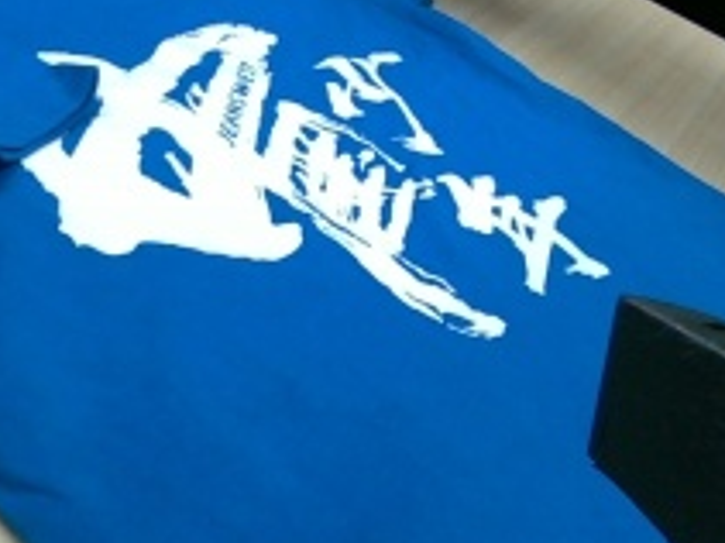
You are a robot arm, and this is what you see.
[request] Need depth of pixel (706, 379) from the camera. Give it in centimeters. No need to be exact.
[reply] 9 centimeters.
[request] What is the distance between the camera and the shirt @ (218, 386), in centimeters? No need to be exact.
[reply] 19 centimeters.
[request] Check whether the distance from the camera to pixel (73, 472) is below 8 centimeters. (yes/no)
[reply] No.
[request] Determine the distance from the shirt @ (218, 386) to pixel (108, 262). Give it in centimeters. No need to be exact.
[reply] 5 centimeters.
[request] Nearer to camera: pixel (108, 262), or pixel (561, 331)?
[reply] Pixel (108, 262).
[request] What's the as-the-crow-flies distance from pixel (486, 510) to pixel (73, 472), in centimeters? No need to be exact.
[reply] 10 centimeters.
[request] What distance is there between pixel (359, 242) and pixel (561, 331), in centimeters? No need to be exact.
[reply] 7 centimeters.
